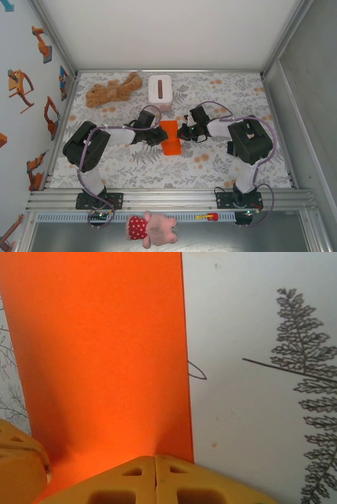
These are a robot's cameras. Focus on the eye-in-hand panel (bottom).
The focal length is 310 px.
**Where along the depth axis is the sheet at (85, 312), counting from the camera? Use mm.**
Roughly 95 millimeters from the viewpoint.

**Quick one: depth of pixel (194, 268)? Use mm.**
Pixel (194, 268) sits about 65 millimeters away.

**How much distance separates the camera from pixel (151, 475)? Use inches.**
Looks like 3 inches.

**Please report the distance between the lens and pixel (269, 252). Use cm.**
Close to 5 centimeters.

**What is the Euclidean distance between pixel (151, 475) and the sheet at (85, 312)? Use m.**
0.05 meters or so.

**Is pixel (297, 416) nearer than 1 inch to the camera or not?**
no

